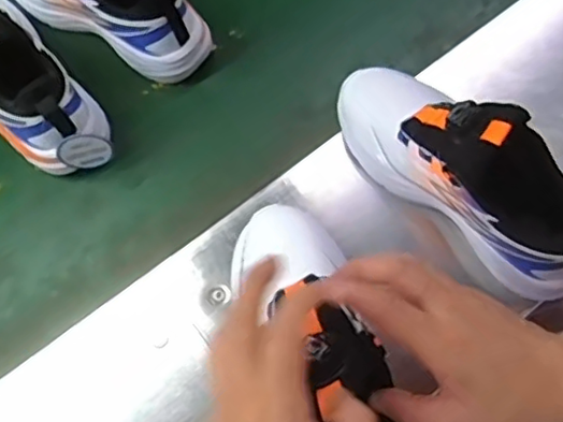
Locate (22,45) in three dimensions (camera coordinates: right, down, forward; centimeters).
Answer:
(-22.3, -14.4, 61.0)

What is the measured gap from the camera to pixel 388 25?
2.208ft

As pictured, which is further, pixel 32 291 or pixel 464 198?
pixel 32 291

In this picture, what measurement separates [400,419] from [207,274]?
237mm

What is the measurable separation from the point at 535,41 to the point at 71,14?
45.6cm

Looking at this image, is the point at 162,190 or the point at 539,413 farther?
the point at 162,190

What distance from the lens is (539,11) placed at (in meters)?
0.643

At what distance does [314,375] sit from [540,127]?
0.346 metres

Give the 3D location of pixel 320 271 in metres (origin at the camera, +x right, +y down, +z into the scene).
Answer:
(0.031, 0.046, 0.505)

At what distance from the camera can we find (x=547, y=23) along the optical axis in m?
0.621

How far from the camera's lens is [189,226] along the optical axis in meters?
0.628

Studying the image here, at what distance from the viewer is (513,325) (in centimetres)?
40.5

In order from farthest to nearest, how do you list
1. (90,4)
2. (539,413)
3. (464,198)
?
(90,4) → (464,198) → (539,413)

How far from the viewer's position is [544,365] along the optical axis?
390 millimetres

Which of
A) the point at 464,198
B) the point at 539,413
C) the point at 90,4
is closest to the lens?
the point at 539,413

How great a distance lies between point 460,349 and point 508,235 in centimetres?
12.3

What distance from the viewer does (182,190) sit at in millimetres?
646

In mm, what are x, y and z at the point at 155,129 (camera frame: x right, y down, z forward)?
(-123, -81, 680)

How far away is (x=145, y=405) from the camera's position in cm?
54.5

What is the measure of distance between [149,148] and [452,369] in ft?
1.303

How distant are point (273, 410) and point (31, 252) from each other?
0.382m

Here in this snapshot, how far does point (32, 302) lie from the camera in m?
0.630

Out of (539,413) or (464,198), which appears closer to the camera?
(539,413)
